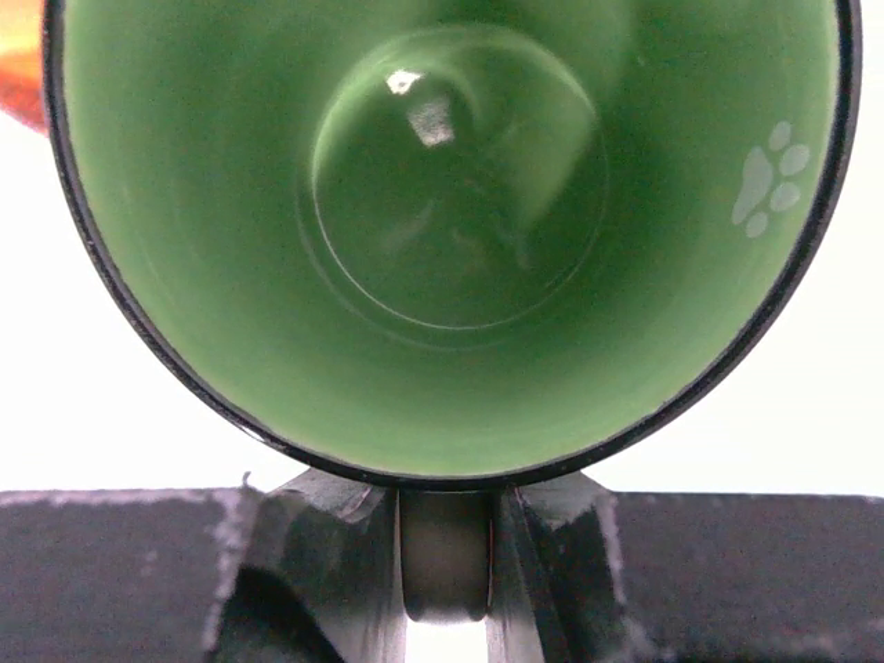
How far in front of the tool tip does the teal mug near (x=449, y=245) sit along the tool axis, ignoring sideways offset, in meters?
0.022 meters
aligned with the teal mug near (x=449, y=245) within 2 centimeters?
No
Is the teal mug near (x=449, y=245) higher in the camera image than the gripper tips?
Yes
